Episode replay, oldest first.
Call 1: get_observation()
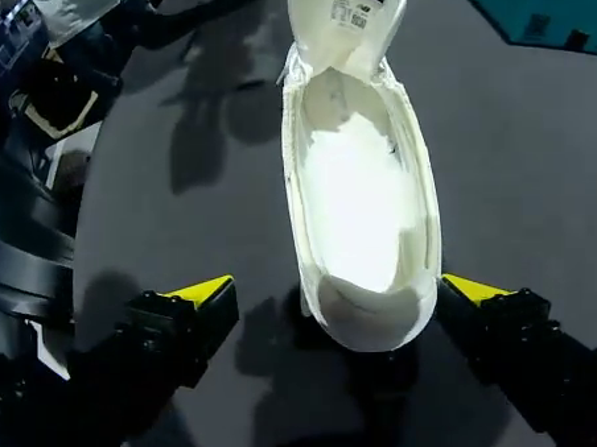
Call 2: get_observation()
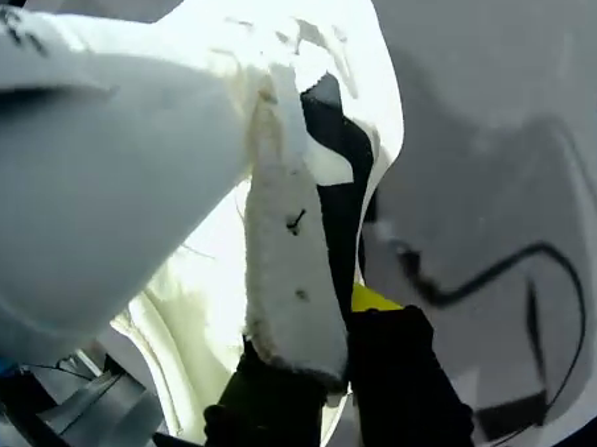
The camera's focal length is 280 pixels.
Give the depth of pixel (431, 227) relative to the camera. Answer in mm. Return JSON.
{"answer_mm": 205}

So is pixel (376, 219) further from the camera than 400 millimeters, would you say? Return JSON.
{"answer": false}

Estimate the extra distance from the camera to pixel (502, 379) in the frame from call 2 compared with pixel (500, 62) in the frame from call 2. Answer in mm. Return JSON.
{"answer_mm": 57}

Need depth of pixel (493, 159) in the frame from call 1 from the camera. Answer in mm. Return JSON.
{"answer_mm": 211}

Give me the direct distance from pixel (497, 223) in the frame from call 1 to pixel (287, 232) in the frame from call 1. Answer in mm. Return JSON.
{"answer_mm": 180}

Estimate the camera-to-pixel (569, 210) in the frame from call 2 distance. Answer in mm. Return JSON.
{"answer_mm": 178}

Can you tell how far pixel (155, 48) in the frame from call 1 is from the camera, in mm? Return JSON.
{"answer_mm": 363}

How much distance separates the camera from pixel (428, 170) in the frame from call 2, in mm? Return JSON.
{"answer_mm": 196}

